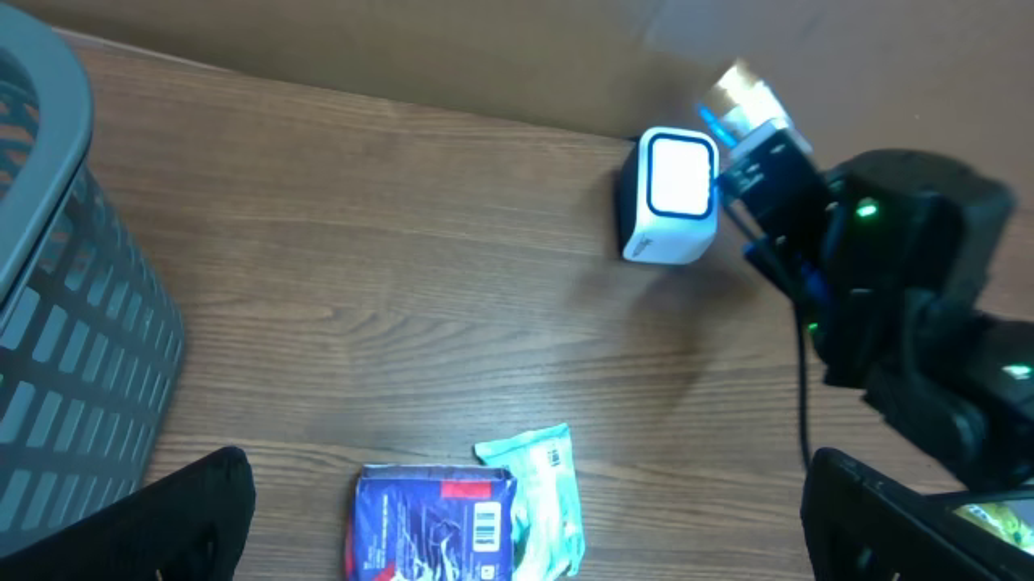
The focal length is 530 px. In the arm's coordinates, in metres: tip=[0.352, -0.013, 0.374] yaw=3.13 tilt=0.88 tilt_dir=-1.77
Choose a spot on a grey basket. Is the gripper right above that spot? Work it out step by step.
Grey basket: pixel (91, 321)
Where the gripper would land: (419, 507)
Error right in the image ≈ -0.192 m
Error up in the image ≈ 0.090 m
Image right, in the arm's axes = (cos(yaw), sin(yaw)) = (cos(3.13), sin(3.13)) = (-1.000, 0.012)
Image up, in the arm's axes = (-sin(yaw), cos(yaw)) = (-0.012, -1.000)
Move = error right · image right + error up · image up = -0.192 · (-1.000, 0.012) + 0.090 · (-0.012, -1.000) = (0.191, -0.092) m
New position = tip + move = (0.352, -0.013) + (0.191, -0.092) = (0.543, -0.105) m
Length of the move = √(0.191² + (-0.092)²) = 0.212 m
Lined up (within 0.02 m)? 0.212 ≥ 0.02, so no
